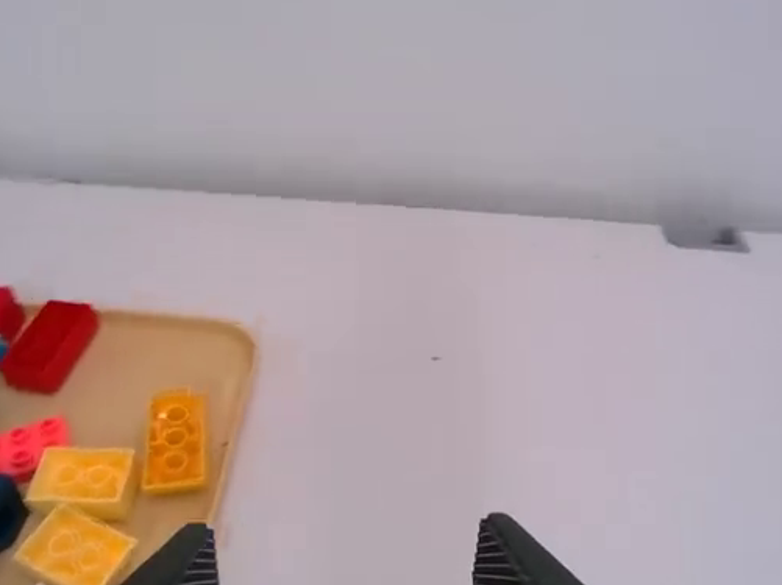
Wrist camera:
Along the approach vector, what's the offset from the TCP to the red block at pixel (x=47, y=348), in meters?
Around 0.267 meters forward.

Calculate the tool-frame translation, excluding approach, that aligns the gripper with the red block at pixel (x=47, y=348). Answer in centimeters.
The in-plane displacement from the gripper axis to the red block at pixel (x=47, y=348) amounts to 18.7 centimeters left and 10.5 centimeters down.

